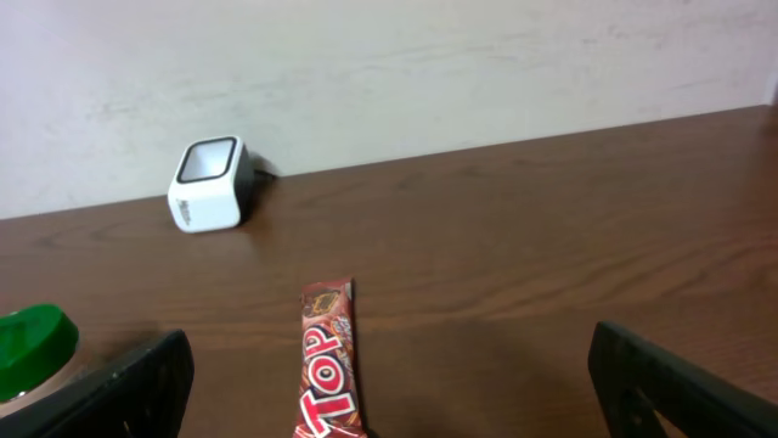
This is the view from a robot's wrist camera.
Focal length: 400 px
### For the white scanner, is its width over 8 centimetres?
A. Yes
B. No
A. Yes

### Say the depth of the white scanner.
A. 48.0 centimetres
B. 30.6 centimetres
A. 48.0 centimetres

